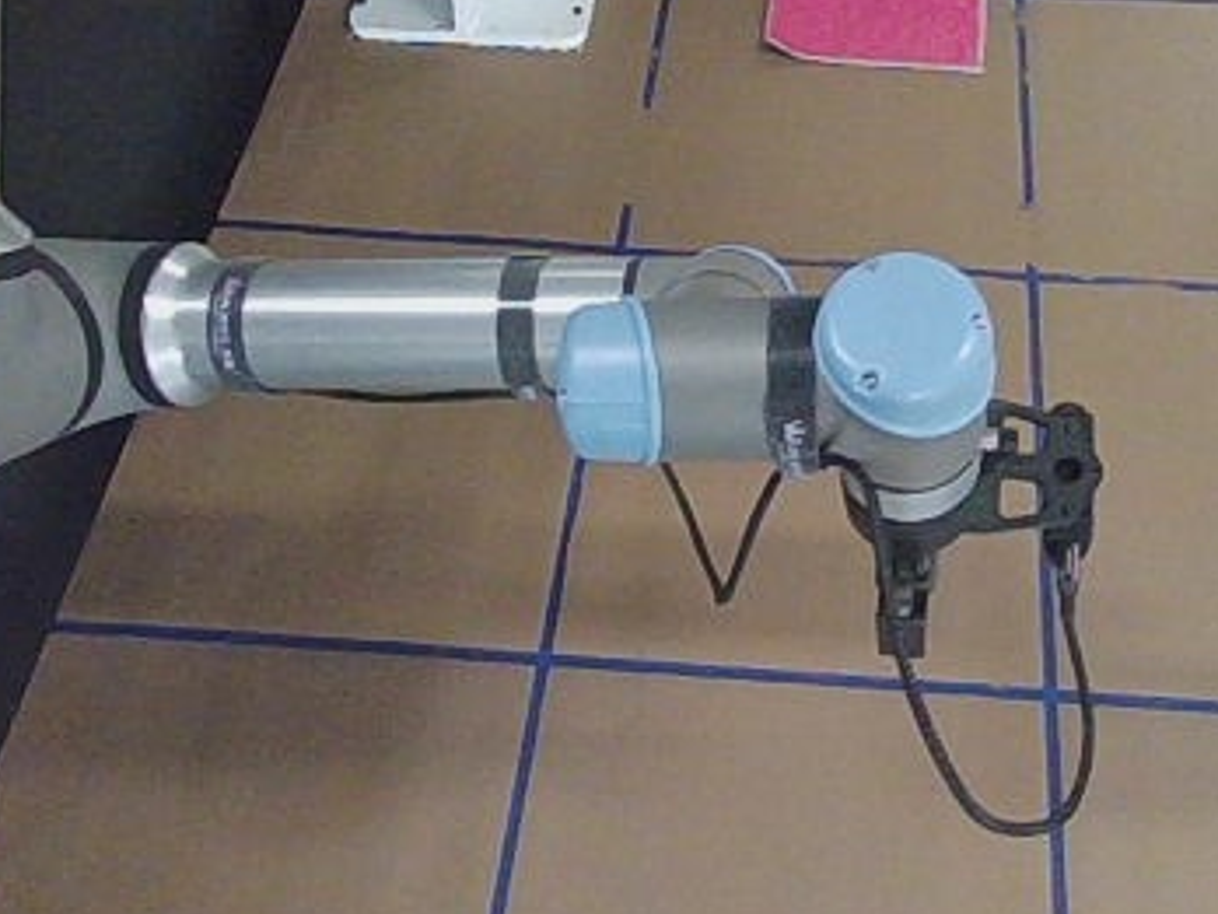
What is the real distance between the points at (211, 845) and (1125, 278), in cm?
89.9
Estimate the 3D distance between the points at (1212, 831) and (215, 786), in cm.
73.9
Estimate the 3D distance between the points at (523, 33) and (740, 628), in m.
0.711
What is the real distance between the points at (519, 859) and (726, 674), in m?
0.199
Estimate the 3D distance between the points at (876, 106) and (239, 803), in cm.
86.0
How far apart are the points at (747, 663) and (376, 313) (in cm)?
45.9
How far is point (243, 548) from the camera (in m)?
1.074
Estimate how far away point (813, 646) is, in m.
1.027
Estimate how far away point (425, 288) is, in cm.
70.7
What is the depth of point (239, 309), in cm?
71.1
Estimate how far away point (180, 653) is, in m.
1.023
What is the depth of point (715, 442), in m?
0.575
